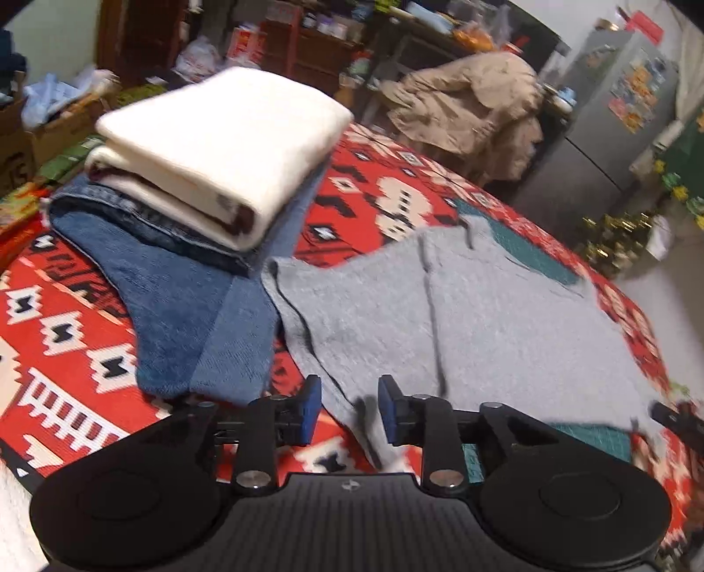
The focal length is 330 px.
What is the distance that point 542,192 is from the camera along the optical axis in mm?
1423

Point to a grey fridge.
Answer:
(616, 119)

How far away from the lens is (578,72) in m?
1.12

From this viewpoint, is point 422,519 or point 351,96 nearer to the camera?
point 422,519

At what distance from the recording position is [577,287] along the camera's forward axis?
39.7cm

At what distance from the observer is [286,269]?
0.20 m

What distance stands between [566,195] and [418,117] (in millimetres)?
1042

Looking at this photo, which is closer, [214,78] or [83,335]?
[83,335]

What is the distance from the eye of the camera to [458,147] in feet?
3.02

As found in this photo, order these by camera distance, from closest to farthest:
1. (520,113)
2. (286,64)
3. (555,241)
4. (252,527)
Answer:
(252,527) < (555,241) < (520,113) < (286,64)

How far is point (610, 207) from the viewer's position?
4.303ft

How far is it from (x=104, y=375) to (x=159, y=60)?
221.0 centimetres

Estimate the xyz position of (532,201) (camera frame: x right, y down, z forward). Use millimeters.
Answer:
(954, -562, 1485)

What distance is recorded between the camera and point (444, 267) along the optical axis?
29.1 centimetres

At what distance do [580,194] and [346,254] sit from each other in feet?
5.61

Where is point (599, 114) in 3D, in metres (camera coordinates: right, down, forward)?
(1.169, -0.916, 1.014)

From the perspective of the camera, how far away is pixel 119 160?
153mm

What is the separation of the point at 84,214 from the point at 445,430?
251 millimetres
